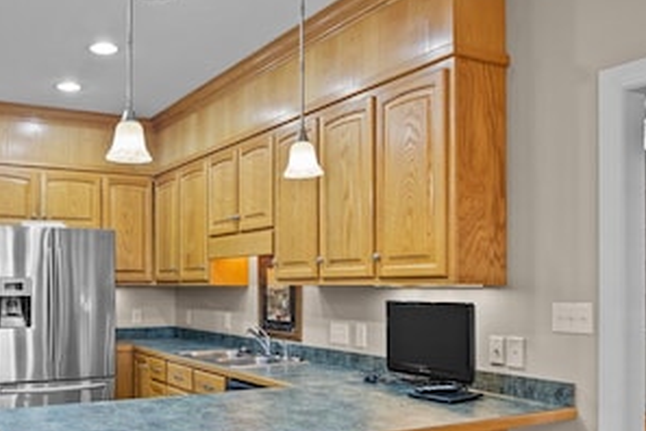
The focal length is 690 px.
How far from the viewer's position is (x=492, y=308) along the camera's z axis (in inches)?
117

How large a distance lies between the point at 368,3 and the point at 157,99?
2.16 metres

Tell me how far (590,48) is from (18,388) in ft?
12.1

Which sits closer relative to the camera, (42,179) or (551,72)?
(551,72)

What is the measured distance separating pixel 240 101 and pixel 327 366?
65.3 inches

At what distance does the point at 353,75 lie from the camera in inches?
129

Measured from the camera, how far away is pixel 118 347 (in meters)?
5.10

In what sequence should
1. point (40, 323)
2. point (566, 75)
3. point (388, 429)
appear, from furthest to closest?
point (40, 323) → point (566, 75) → point (388, 429)

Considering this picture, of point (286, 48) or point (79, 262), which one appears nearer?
point (286, 48)

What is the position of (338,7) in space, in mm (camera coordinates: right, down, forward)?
(42, -920, 3315)

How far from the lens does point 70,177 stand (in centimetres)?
503

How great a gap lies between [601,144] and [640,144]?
120mm

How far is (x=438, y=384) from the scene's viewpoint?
307cm

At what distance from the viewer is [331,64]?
3.42 m

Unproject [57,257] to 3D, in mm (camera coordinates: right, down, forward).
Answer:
(-1784, 278, 4441)

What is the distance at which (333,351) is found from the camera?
12.7 ft

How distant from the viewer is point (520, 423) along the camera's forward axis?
8.13ft

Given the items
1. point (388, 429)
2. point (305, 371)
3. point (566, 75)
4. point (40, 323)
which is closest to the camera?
point (388, 429)

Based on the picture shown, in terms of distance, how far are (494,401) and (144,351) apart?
2.94 metres

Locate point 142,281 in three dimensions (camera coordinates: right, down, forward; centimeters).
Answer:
(-141, 51, 524)

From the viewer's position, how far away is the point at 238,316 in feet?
15.9

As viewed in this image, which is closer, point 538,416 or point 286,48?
point 538,416

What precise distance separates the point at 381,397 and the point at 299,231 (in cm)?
107
